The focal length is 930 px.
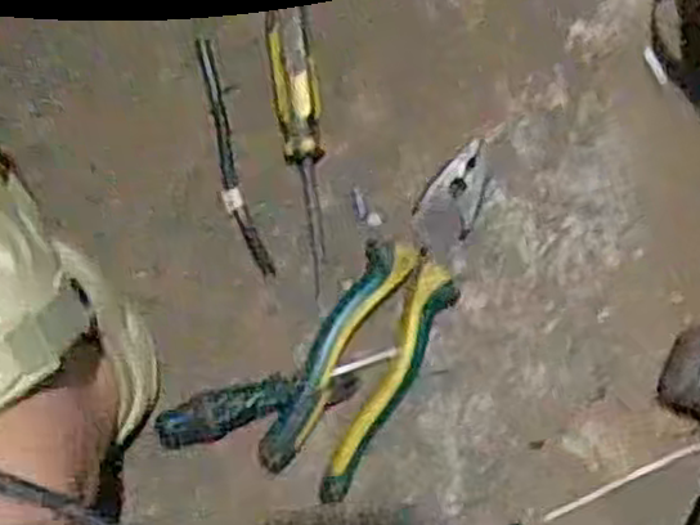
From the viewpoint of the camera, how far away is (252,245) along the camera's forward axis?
1.592ft

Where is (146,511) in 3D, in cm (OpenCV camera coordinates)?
(-10.7, 13.0, 48.1)

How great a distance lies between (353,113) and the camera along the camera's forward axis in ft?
1.603

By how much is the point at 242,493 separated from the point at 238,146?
18.1cm

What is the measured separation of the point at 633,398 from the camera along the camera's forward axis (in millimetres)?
486

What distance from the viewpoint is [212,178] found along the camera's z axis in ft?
1.593

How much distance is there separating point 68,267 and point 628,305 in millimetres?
284

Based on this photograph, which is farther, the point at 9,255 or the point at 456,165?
the point at 456,165

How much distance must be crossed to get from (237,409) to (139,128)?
0.518 ft

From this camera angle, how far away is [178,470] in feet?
1.582

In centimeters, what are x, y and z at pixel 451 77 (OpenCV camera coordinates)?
(5.3, -9.8, 49.4)

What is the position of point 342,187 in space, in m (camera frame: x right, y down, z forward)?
(-0.004, -0.040, 0.490)

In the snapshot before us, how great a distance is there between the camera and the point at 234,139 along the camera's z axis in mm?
487

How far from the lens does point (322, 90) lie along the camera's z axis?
484 millimetres

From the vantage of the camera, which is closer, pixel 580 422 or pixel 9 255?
pixel 9 255

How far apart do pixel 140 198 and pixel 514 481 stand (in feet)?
0.805

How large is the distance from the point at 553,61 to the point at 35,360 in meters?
0.310

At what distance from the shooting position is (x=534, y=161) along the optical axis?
0.497 meters

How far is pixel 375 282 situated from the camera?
46.9 cm

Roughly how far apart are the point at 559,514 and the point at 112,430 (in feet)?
0.763
